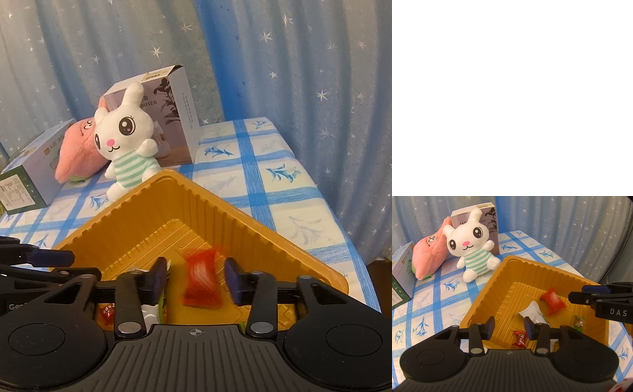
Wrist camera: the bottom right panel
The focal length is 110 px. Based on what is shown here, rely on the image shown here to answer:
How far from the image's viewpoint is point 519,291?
0.937 ft

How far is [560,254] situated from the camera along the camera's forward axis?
68.7 centimetres

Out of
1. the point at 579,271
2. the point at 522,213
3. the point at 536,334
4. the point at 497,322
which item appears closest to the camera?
the point at 536,334

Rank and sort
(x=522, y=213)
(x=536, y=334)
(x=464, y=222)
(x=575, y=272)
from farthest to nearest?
(x=522, y=213)
(x=575, y=272)
(x=464, y=222)
(x=536, y=334)

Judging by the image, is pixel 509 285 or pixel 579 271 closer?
pixel 509 285

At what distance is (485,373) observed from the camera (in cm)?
4.3

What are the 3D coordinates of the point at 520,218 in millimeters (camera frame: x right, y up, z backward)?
(56, 388, -507)

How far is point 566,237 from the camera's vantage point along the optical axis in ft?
1.933

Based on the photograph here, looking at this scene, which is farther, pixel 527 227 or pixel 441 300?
pixel 527 227

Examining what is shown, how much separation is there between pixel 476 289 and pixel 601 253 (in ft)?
3.599

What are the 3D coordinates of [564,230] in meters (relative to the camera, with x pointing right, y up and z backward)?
(0.317, 0.352, -0.531)

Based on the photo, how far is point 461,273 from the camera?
339 millimetres

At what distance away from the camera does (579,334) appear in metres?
0.071

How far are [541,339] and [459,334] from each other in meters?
0.067

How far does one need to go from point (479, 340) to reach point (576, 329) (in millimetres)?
228

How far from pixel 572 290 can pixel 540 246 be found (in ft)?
0.835

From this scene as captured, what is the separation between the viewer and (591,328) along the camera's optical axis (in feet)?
0.651

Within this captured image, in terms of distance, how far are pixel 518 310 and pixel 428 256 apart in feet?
1.042

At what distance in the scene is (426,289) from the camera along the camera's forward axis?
0.302m

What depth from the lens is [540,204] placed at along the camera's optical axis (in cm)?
42.3

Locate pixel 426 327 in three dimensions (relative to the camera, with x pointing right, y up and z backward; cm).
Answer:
(-21.6, -9.3, -22.4)

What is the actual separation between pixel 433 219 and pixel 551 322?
0.669 m
